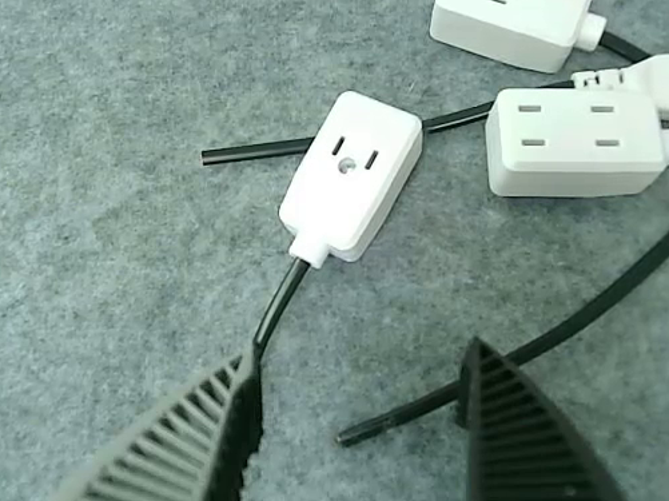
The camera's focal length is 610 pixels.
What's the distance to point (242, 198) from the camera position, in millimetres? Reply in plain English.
Point (242, 198) appears at a camera distance of 211 mm.
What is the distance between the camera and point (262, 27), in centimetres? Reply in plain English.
The camera sees point (262, 27) at a depth of 22.9 cm.
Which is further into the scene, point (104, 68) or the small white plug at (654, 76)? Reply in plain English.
Between point (104, 68) and the small white plug at (654, 76), the more distant from the lens is point (104, 68).
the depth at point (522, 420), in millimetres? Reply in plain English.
The depth of point (522, 420) is 112 mm.
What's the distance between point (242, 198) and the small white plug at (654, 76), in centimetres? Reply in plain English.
Point (242, 198) and the small white plug at (654, 76) are 13.8 cm apart.
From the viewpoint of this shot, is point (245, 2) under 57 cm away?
yep
